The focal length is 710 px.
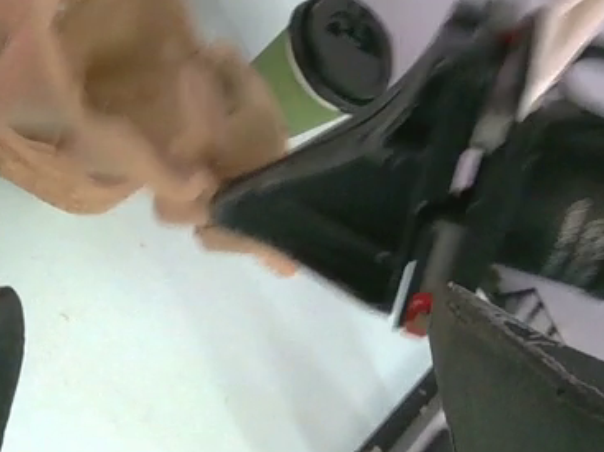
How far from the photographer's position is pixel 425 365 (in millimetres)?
638

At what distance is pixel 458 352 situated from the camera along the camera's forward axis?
13.3 cm

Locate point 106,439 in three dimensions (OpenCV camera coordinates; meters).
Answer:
(-0.122, 0.132, 0.429)

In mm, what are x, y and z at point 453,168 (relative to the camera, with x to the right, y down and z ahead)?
(44, -17, 213)

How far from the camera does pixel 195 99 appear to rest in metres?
0.272

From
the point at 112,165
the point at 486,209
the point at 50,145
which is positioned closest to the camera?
the point at 486,209

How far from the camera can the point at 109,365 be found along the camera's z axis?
1.456 ft

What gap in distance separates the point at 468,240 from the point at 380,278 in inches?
1.95

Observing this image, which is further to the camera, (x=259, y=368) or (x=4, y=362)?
(x=259, y=368)

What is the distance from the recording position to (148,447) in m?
0.446

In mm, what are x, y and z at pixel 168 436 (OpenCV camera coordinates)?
(-88, 138, 457)

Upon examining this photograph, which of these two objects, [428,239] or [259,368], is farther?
[259,368]

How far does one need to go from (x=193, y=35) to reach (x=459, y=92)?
0.127m

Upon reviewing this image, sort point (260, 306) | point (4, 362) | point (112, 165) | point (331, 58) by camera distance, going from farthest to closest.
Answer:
point (260, 306)
point (331, 58)
point (112, 165)
point (4, 362)

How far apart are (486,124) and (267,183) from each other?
0.088m

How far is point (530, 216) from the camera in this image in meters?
0.216

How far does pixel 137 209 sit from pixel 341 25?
19.5 cm

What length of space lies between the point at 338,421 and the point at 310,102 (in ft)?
0.805

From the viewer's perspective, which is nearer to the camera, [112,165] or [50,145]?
[112,165]

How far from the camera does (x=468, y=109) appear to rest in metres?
0.204

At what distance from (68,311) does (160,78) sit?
214mm

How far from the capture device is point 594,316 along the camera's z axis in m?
0.746

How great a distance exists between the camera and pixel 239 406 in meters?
0.499
